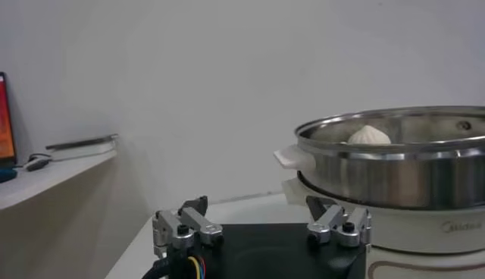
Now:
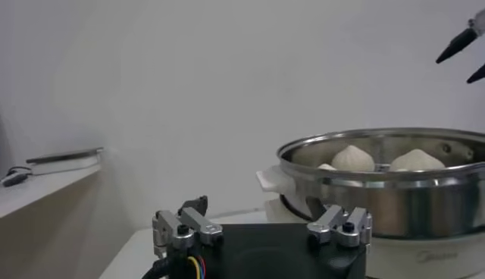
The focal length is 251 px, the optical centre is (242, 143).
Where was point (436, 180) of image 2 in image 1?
[458, 151]
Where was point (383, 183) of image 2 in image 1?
[403, 155]
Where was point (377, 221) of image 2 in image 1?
[396, 194]
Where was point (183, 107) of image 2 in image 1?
[195, 92]
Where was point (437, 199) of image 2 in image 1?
[460, 170]
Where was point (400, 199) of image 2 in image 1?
[421, 170]
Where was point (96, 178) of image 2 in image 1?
[112, 163]
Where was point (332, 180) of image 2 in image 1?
[351, 154]
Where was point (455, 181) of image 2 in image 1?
[479, 152]
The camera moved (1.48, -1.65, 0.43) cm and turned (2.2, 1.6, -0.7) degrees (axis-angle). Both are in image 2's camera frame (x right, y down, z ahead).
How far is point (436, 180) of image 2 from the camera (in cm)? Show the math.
Match in image 1: (458, 151)
Lens distortion: small
With the camera's turn undone = (458, 151) rotated by (-2.2, -1.6, 0.7) degrees = (446, 163)
Disparity in y = 163 - 180 = -17 px
Pixels from centre = 163 - 143 = 20 px
Depth = (focal length × move down - pixels from centre × move ahead) / disparity = (251 × (-1.65) - 20 × 0.43) / (-17) = (-414.15 - 8.6) / (-17) = -422.75 / (-17) = 24.9 cm
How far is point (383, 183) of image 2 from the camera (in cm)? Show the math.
Match in image 1: (403, 155)
Lens distortion: small
With the camera's turn undone = (403, 155) rotated by (-2.2, -1.6, 0.7) degrees = (393, 166)
Disparity in y = 166 - 183 = -17 px
Pixels from centre = 166 - 143 = 23 px
Depth = (focal length × move down - pixels from centre × move ahead) / disparity = (251 × (-1.65) - 23 × 0.43) / (-17) = (-414.15 - 9.89) / (-17) = -424.04 / (-17) = 24.9 cm
